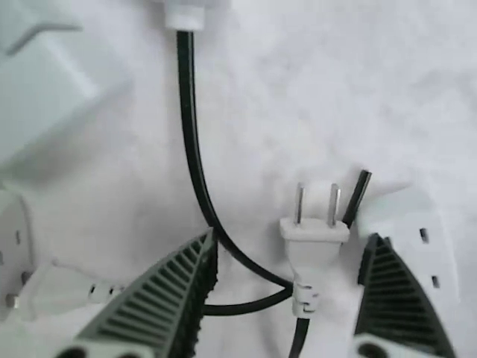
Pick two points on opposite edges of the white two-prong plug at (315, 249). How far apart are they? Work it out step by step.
Real span ≈ 2.1 cm
Opposite edges: (287, 254), (340, 245)
Span in the image = √((340 - 287)² + (254 - 245)²) = 54 px
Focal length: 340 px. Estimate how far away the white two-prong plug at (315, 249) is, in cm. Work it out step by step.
Distance from the camera = focal length · real span / span in the image = 340 · 2.1 / 54 = 13.2 cm
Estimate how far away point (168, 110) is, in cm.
11.9
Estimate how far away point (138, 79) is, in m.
0.115
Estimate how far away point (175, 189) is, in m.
0.131
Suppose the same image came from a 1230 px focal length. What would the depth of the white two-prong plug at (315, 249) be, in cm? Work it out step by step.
Distance from the camera = focal length · real span / span in the image = 1230 · 2.1 / 54 = 47.8 cm
